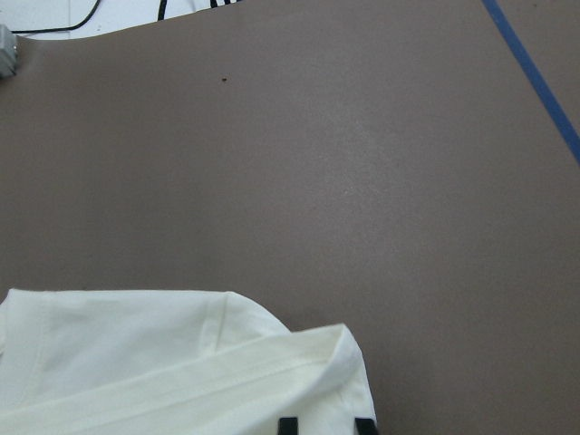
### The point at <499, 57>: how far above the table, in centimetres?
0.0 centimeters

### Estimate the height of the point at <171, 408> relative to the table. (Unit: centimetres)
1.8 centimeters

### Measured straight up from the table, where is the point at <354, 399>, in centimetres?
2.8 centimeters

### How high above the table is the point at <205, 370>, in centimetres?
1.5 centimeters

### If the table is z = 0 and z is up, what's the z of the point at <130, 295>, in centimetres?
1.6 centimeters

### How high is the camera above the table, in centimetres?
24.7 centimeters

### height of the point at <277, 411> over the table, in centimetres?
3.1 centimeters

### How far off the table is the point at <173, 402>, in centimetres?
1.7 centimeters

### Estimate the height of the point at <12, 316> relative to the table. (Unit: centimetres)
2.1 centimeters

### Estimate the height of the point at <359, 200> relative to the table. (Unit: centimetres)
0.0 centimeters

